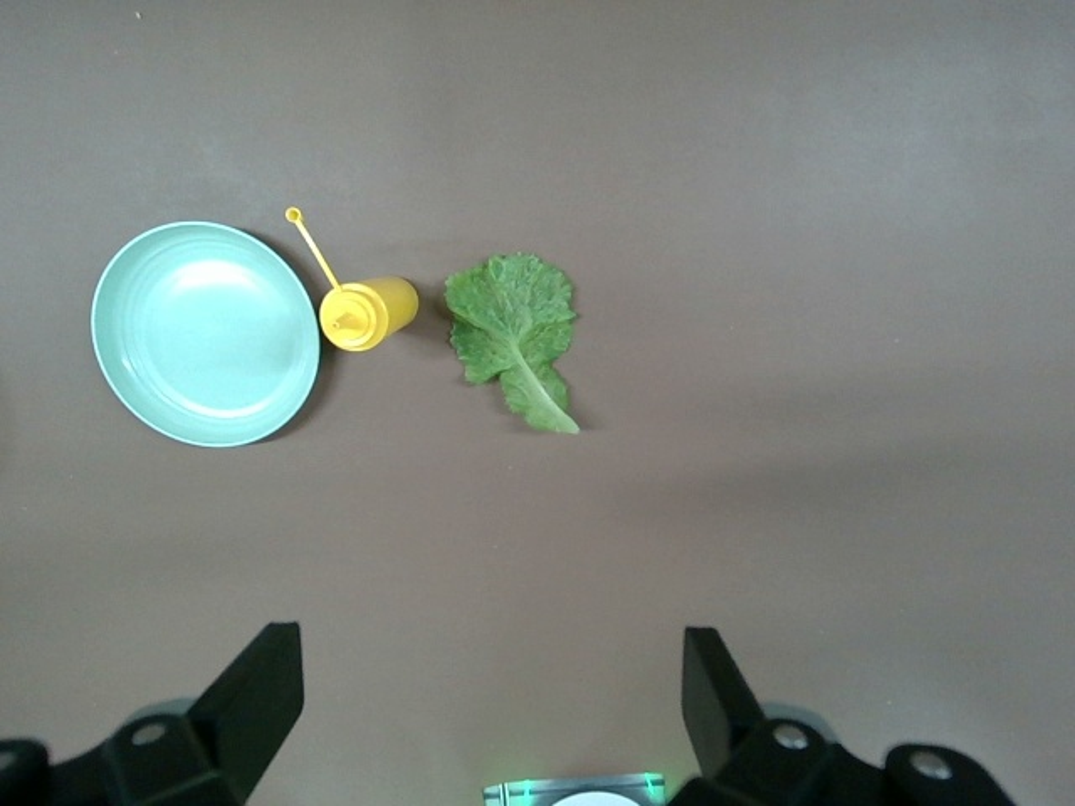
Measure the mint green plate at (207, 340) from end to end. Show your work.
Physical size ≈ 19.9 cm
Edge pixels: (121, 249), (290, 418)
Apparent size = √((290 - 121)² + (418 - 249)²) = 239 px
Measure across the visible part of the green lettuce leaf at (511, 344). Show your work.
Physical size ≈ 13.7 cm
Edge pixels: (509, 256), (513, 410)
Apparent size = √((513 - 509)² + (410 - 256)²) = 154 px
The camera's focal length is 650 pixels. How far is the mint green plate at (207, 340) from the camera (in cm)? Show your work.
Distance = focal length · physical size / apparent size = 650 · 19.9 / 239 = 54.1 cm
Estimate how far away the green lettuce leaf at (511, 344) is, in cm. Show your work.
Distance = focal length · physical size / apparent size = 650 · 13.7 / 154 = 57.8 cm
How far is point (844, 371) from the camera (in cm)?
60.9
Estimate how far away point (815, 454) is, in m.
0.626
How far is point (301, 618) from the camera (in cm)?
65.7
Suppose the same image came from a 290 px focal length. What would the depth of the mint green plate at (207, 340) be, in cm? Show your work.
Distance = focal length · physical size / apparent size = 290 · 19.9 / 239 = 24.1 cm
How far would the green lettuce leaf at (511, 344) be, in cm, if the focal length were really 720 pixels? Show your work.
Distance = focal length · physical size / apparent size = 720 · 13.7 / 154 = 64.1 cm
